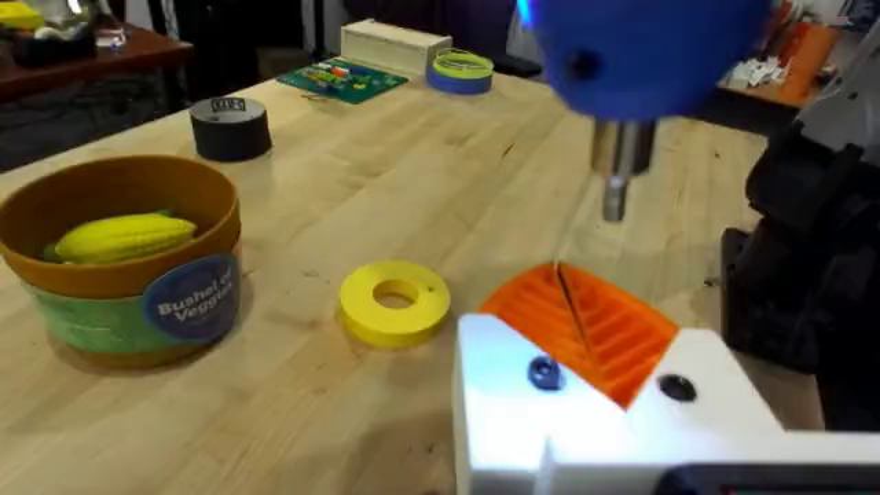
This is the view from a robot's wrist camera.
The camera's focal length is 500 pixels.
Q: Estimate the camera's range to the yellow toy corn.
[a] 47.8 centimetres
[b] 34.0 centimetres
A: [b] 34.0 centimetres
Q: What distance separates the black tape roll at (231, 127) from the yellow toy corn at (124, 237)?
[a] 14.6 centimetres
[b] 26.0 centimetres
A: [b] 26.0 centimetres
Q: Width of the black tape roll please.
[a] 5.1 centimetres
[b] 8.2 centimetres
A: [b] 8.2 centimetres
